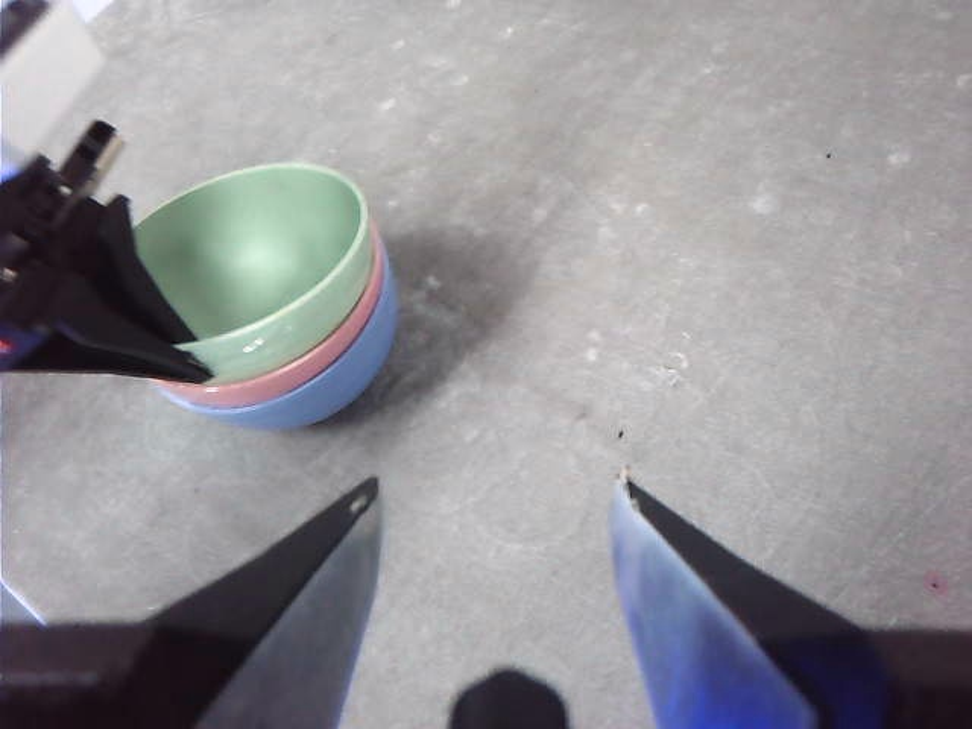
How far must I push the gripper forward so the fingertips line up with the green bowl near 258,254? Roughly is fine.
0.31 m
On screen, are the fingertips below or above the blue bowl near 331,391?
below
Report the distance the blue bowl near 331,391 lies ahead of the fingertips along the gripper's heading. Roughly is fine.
0.21 m
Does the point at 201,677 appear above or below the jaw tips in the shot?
below
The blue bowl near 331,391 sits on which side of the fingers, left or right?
left
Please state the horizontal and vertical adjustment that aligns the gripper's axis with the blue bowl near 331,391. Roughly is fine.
0.09 m left, 0.07 m down
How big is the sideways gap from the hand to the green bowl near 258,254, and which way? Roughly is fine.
0.15 m left
